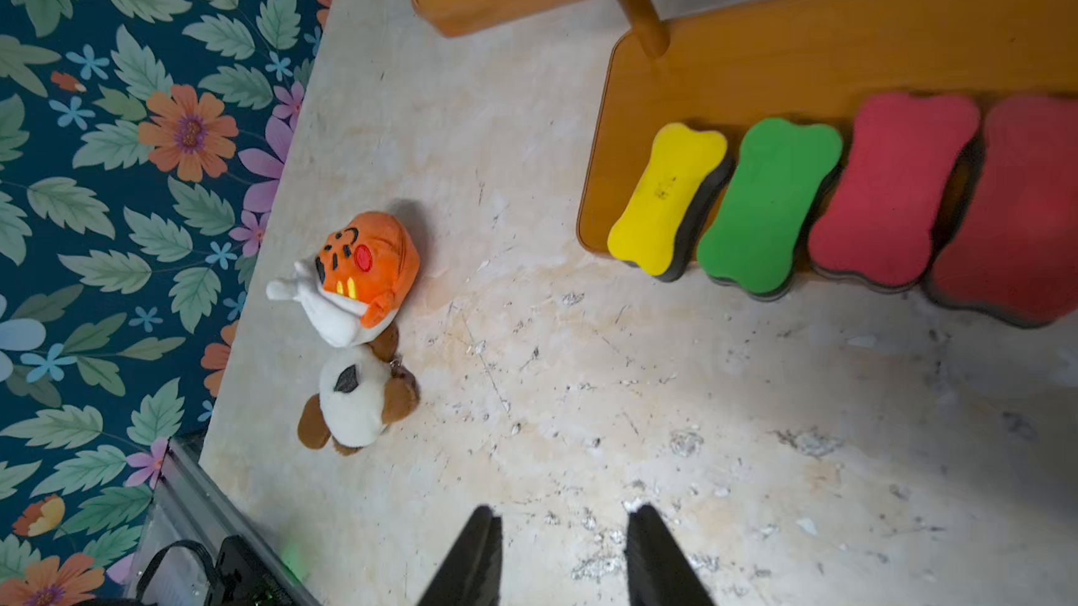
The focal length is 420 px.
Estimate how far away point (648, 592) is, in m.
0.075
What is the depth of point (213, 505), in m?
0.445
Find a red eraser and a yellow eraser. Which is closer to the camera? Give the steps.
Red eraser: at (873, 233), depth ≈ 15.7 cm
Yellow eraser: at (658, 226), depth ≈ 20.1 cm
Compare the depths: 15.7 < 20.1
Answer: red eraser
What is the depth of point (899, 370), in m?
0.168
